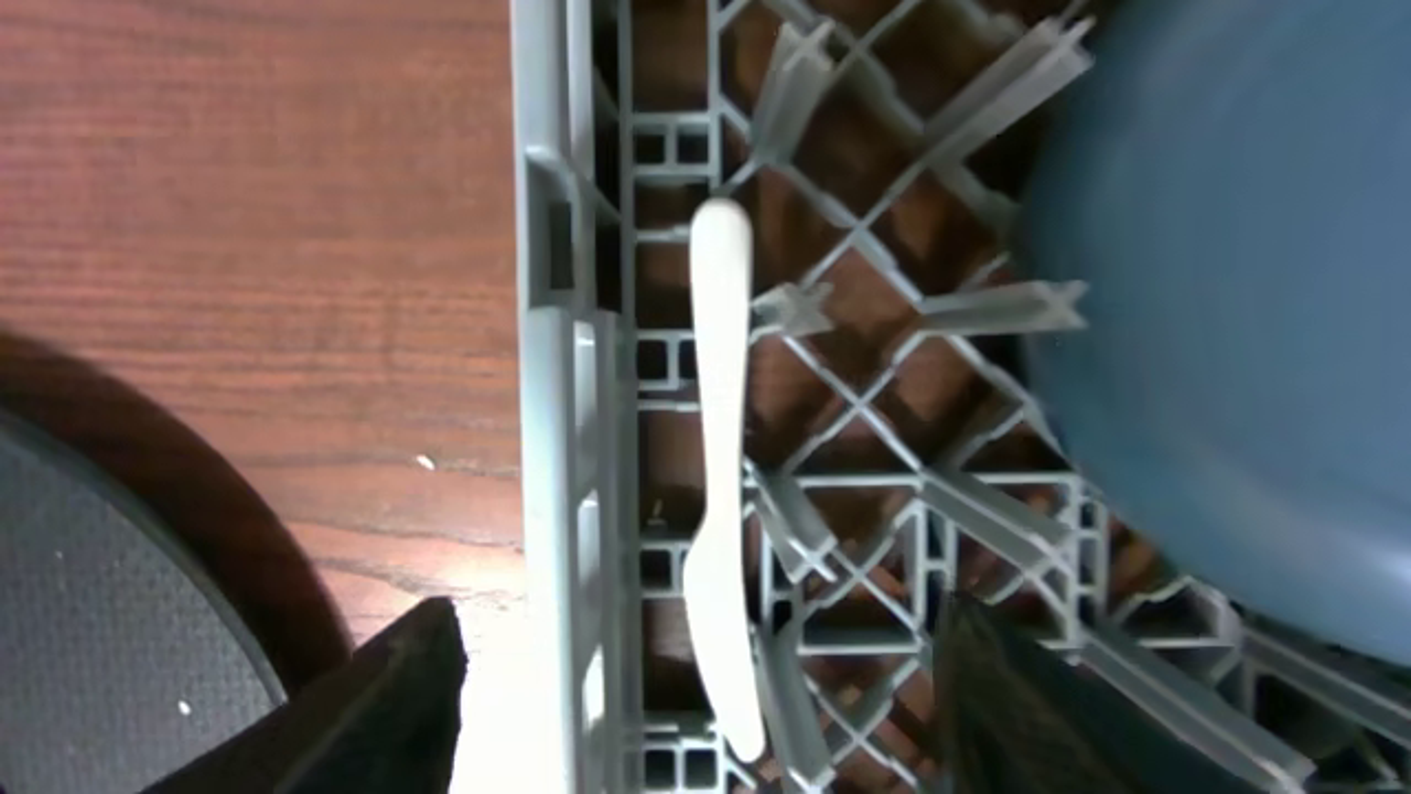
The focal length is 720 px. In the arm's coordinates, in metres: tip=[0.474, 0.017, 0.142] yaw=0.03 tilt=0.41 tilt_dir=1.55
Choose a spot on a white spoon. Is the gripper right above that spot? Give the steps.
White spoon: pixel (726, 508)
Going straight down, the gripper lands at: (692, 489)
Gap right in the picture ≈ 0.010 m
Gap up in the picture ≈ -0.002 m
Picture right, in the arm's axes = (cos(yaw), sin(yaw)) = (cos(0.03), sin(0.03)) = (1.000, 0.030)
Picture up, in the arm's axes = (-sin(yaw), cos(yaw)) = (-0.030, 1.000)
Move = gap right × picture right + gap up × picture up = 0.010 × (1.000, 0.030) + (-0.002) × (-0.030, 1.000) = (0.010, -0.002) m
Target = tip + move = (0.474, 0.017) + (0.010, -0.002) = (0.484, 0.015) m
Distance to move = √(0.010² + (-0.002)²) = 0.010 m
Lined up (within 0.02 m)? 0.010 < 0.02, so yes
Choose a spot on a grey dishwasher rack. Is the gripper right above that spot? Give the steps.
Grey dishwasher rack: pixel (554, 331)
Going straight down, the gripper lands at: (692, 489)
Gap right in the picture ≈ -0.028 m
Gap up in the picture ≈ 0.046 m
Picture right, in the arm's axes = (cos(yaw), sin(yaw)) = (cos(0.03), sin(0.03)) = (1.000, 0.030)
Picture up, in the arm's axes = (-sin(yaw), cos(yaw)) = (-0.030, 1.000)
Move = gap right × picture right + gap up × picture up = -0.028 × (1.000, 0.030) + 0.046 × (-0.030, 1.000) = (-0.029, 0.045) m
Target = tip + move = (0.474, 0.017) + (-0.029, 0.045) = (0.445, 0.062) m
Distance to move = √((-0.029)² + 0.045²) = 0.054 m
Lined up (within 0.02 m)? 0.054 ≥ 0.02, so no
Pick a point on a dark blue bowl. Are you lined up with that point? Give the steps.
Dark blue bowl: pixel (1235, 290)
Going straight down, the gripper lands at: (692, 489)
Gap right in the picture ≈ 0.110 m
Gap up in the picture ≈ 0.055 m
Picture right, in the arm's axes = (cos(yaw), sin(yaw)) = (cos(0.03), sin(0.03)) = (1.000, 0.030)
Picture up, in the arm's axes = (-sin(yaw), cos(yaw)) = (-0.030, 1.000)
Move = gap right × picture right + gap up × picture up = 0.110 × (1.000, 0.030) + 0.055 × (-0.030, 1.000) = (0.108, 0.058) m
Target = tip + move = (0.474, 0.017) + (0.108, 0.058) = (0.582, 0.075) m
Distance to move = √(0.108² + 0.058²) = 0.123 m
Lined up (within 0.02 m)? 0.123 ≥ 0.02, so no
